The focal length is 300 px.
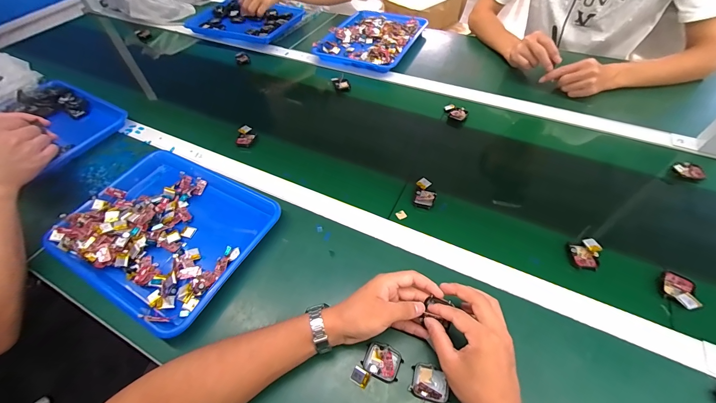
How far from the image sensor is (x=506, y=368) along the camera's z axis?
0.307 metres

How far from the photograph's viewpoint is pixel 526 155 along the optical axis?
39.24 inches

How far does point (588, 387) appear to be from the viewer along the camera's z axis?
0.361 metres

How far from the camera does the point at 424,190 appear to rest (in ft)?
1.789

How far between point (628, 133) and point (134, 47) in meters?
1.637

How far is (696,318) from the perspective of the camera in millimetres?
753

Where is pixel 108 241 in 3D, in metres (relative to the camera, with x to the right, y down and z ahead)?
(-0.395, 0.063, 0.482)

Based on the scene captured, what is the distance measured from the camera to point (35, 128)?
0.490 m

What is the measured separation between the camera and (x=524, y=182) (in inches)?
39.97

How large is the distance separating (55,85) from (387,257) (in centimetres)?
92.0

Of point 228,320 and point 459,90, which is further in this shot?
point 459,90

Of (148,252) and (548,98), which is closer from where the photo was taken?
(148,252)

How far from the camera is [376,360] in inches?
15.23

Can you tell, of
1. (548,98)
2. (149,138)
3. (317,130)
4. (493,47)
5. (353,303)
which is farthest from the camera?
(317,130)

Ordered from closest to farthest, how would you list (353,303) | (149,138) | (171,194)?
(353,303) < (171,194) < (149,138)

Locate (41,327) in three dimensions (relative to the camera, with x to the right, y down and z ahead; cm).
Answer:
(-62.1, 24.6, 59.7)

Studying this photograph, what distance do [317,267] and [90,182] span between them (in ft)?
1.659

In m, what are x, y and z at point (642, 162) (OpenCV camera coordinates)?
(0.809, -0.112, 0.866)

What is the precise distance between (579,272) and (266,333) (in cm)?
45.7

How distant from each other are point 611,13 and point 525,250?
0.685 m

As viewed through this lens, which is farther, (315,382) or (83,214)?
(83,214)

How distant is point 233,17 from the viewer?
3.173 ft

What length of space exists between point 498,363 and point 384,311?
12.5 centimetres
